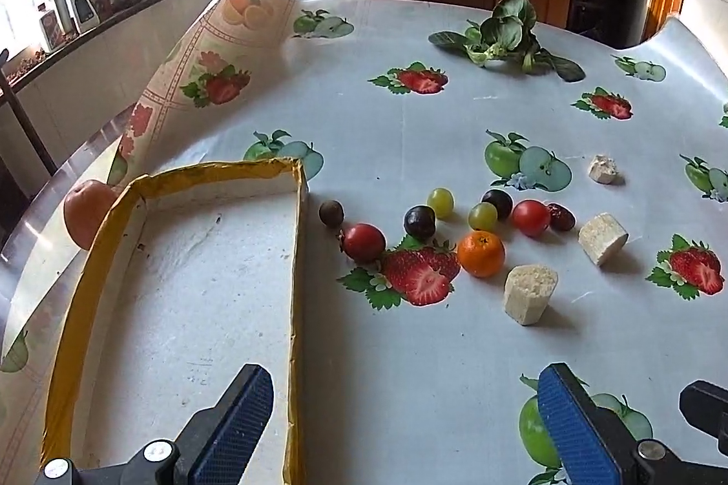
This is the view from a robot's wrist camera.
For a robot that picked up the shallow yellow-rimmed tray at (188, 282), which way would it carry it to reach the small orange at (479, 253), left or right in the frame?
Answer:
Right
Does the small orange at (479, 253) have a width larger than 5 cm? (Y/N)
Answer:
N
